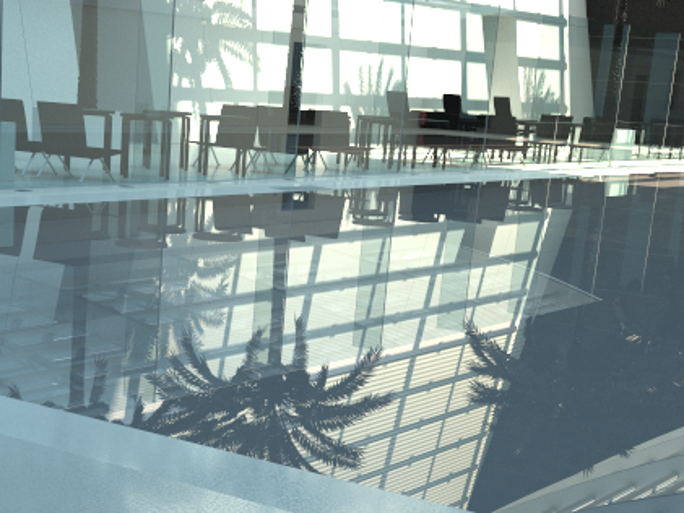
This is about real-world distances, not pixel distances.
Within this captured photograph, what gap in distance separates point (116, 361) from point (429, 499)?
240 centimetres

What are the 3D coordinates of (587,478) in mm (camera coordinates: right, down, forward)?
(908, 822, 5305)

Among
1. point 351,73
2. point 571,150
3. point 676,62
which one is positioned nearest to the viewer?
point 351,73

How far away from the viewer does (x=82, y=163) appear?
53.0 feet

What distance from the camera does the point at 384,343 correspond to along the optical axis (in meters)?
7.82

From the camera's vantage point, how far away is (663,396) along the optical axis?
6.94 meters

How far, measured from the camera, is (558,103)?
27.0 meters

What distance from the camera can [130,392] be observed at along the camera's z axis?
20.1ft

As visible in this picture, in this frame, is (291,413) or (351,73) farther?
(351,73)

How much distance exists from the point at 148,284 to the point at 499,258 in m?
3.91

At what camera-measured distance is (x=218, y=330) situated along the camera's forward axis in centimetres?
784

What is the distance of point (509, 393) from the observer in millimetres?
6733

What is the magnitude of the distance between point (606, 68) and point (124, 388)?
928 inches

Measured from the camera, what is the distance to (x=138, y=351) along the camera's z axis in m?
7.06

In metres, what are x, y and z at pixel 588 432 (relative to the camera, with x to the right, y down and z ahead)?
(1.04, 0.75, 6.06)

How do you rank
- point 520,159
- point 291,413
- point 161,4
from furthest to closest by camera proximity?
point 520,159 > point 161,4 > point 291,413

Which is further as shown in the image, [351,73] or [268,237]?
[351,73]

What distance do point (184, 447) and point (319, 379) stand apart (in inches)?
61.6

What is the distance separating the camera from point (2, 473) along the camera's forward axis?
4562 mm

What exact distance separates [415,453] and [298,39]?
14.6 m

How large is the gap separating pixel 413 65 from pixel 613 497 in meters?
17.6

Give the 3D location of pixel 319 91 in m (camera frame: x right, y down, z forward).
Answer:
(-0.34, -2.21, 20.16)

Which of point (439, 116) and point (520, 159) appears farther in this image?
point (520, 159)
